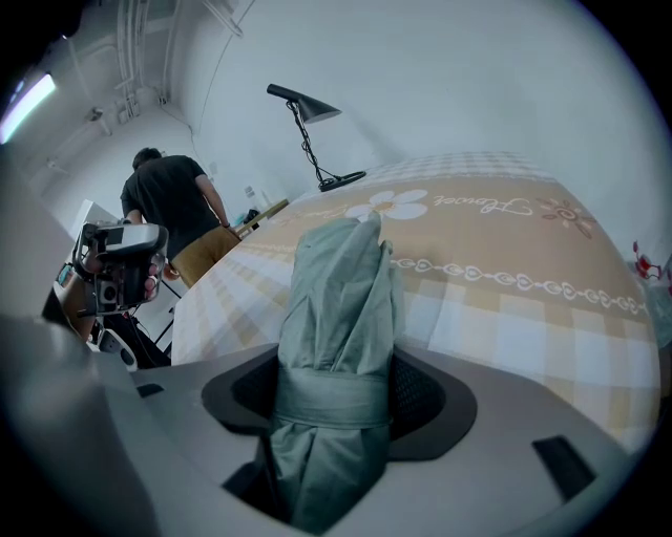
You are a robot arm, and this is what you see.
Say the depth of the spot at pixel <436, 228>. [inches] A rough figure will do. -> It's 7 inches away.
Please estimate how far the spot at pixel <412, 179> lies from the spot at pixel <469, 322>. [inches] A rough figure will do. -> About 15 inches apart.
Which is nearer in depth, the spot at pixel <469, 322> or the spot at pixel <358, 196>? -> Should be the spot at pixel <469, 322>.
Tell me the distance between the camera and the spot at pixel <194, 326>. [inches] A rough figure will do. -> 10 inches from the camera.
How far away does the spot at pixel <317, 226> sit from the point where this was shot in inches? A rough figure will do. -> It's roughly 15 inches from the lens.
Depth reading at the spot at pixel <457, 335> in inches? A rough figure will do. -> 4 inches or so.
